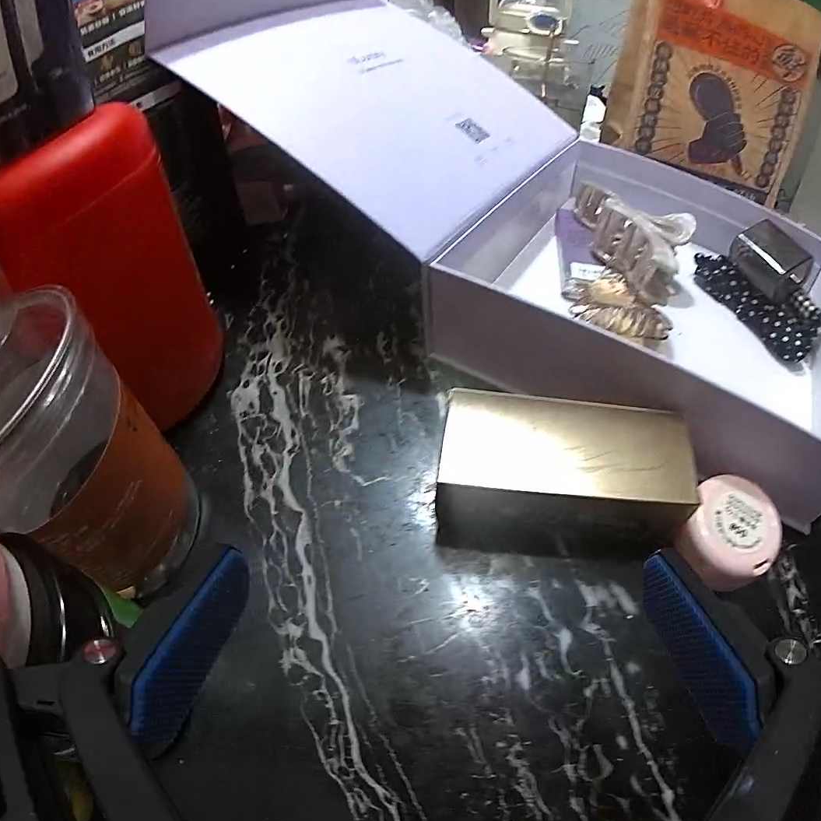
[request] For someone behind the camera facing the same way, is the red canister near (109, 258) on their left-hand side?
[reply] yes
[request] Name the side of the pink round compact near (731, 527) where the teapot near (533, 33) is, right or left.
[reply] left
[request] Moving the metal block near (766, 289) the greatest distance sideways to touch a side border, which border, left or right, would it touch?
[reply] left
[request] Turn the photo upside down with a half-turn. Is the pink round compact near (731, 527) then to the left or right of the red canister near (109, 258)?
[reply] left
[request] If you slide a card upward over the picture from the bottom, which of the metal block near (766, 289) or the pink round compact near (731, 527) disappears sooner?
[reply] the pink round compact
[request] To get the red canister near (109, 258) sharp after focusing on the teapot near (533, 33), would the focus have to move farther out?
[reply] no
